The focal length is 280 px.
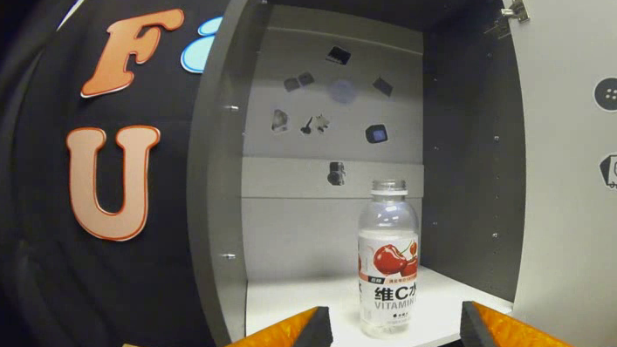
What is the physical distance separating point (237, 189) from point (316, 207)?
0.500 feet

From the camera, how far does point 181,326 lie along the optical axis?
1.862 ft

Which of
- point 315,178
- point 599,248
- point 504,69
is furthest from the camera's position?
point 315,178

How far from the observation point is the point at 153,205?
22.71 inches

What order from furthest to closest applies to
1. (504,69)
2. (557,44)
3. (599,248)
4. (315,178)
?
(315,178)
(504,69)
(557,44)
(599,248)

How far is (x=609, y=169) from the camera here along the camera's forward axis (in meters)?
0.151

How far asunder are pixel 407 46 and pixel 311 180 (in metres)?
0.414

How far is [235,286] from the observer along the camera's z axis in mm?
289

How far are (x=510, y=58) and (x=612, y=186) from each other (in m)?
0.257

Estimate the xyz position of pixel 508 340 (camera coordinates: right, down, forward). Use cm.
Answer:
(7.7, 8.2, 7.4)

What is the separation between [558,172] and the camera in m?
0.219

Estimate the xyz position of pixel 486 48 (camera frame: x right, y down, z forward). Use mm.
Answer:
(274, -245, 348)

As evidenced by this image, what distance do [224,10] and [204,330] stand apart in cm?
96.5

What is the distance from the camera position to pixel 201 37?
0.649 metres

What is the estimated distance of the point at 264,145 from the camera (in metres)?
0.503

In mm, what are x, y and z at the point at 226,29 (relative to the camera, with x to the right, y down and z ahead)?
(-75, -128, 191)

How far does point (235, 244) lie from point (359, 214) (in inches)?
9.74

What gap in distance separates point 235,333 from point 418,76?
0.623 meters

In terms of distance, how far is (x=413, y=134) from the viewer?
538mm

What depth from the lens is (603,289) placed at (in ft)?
0.440

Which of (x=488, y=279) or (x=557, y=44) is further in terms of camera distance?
(x=488, y=279)

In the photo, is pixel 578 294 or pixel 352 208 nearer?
pixel 578 294
